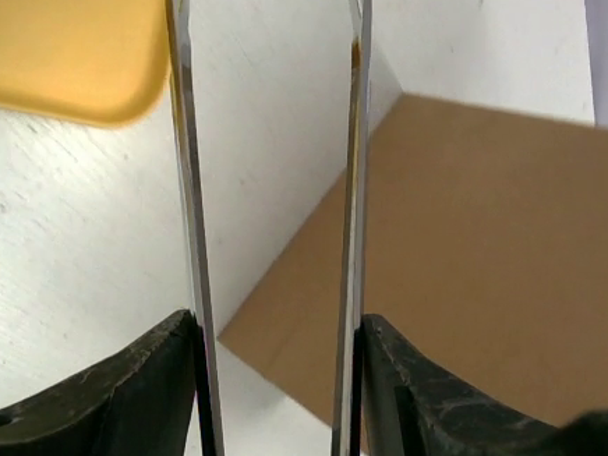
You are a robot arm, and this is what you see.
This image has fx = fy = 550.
What's the 3D distance the point at [21, 159] to the point at [172, 421]?
Options: 22.1 cm | 47.4 cm
Answer: 22.1 cm
Who is nearer to the camera, the point at [92, 158] or the point at [555, 21]?
Options: the point at [92, 158] | the point at [555, 21]
Answer: the point at [92, 158]
Range to the point at [400, 56]?
Options: 98.2 cm | 45.8 cm
Answer: 45.8 cm
Distance of the point at [250, 264] from the lens?
Options: 74.5 cm | 41.6 cm
Answer: 41.6 cm
